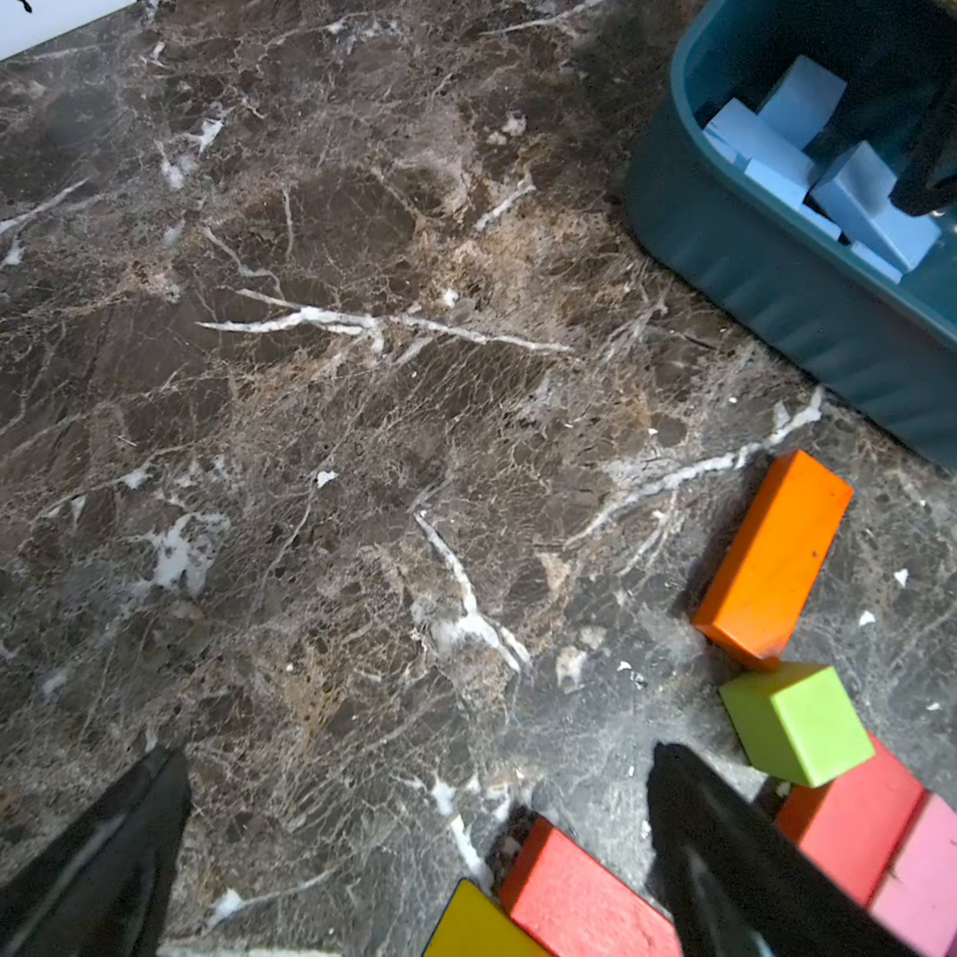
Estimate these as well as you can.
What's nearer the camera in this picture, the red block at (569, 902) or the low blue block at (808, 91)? Should be the red block.
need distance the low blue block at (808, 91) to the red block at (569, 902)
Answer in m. I'd say 0.363 m.
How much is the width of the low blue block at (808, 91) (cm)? Looks like 3.1 cm.
